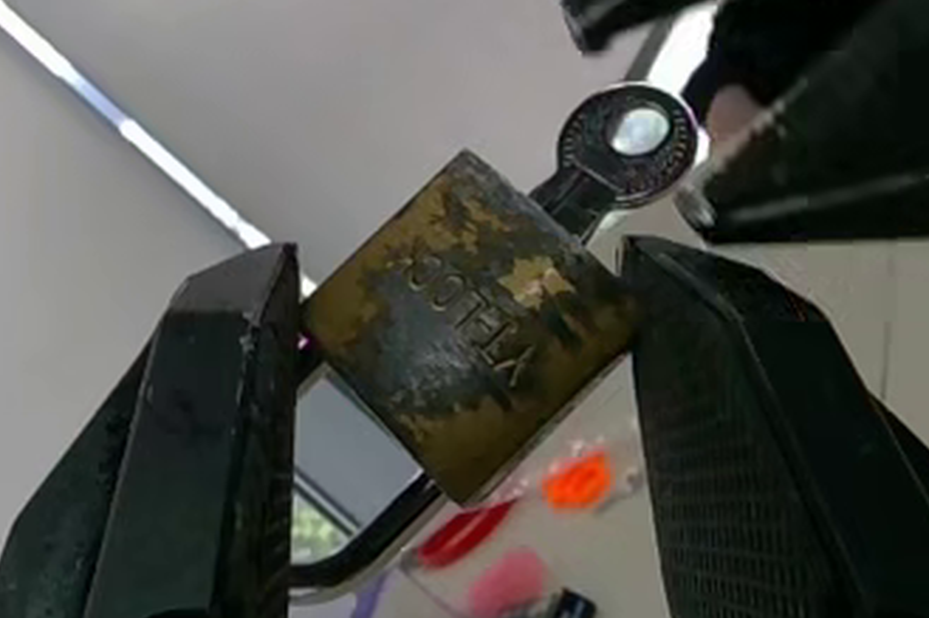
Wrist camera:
Turn this picture upside down. Is the key located at (x=619, y=142) then on the left or right of the brass padlock?
[A] left [B] right
A
In a horizontally flipped copy of this image, which side of the shackle would the key located at (x=619, y=142) be on, right or left?
[A] right [B] left
B
